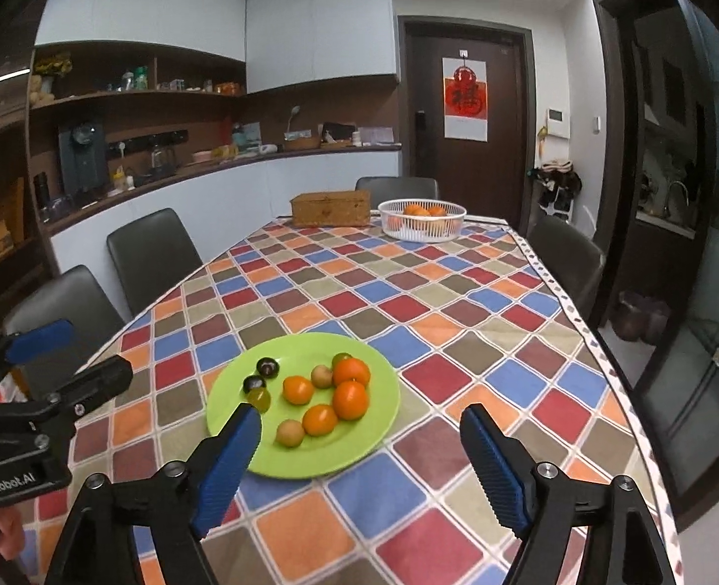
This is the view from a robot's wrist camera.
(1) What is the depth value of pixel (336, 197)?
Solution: 3.1ft
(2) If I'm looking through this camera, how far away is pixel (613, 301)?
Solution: 4.9ft
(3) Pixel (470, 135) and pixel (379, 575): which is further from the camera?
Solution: Pixel (470, 135)
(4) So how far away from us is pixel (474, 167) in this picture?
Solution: 7.0ft
